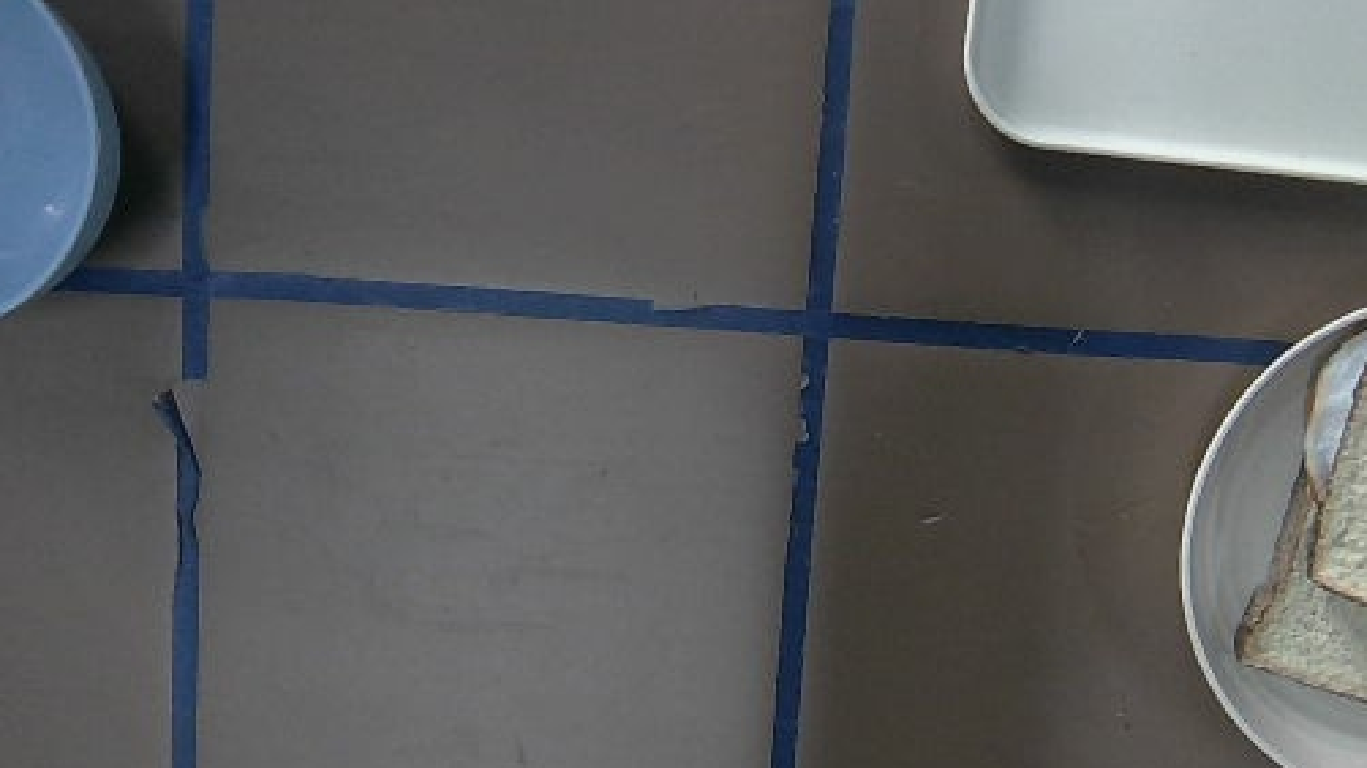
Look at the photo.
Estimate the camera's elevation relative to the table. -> 48.8 centimetres
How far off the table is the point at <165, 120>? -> 0.0 centimetres
